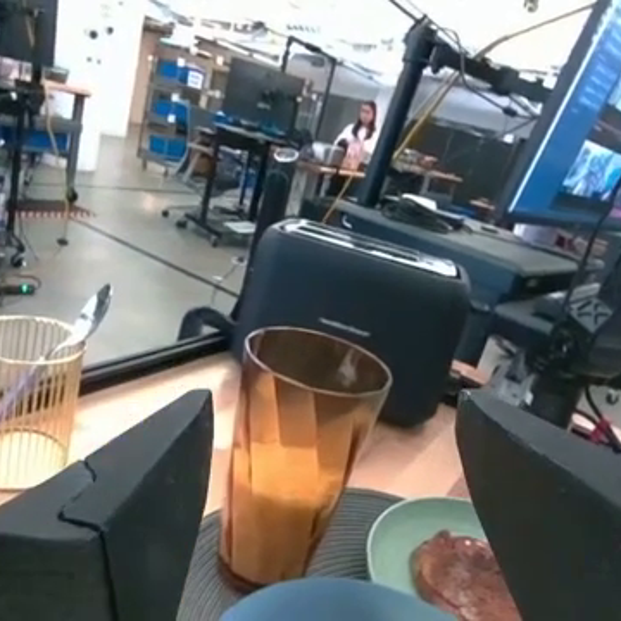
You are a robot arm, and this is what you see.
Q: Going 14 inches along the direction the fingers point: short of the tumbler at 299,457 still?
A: no
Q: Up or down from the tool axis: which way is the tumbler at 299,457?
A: down
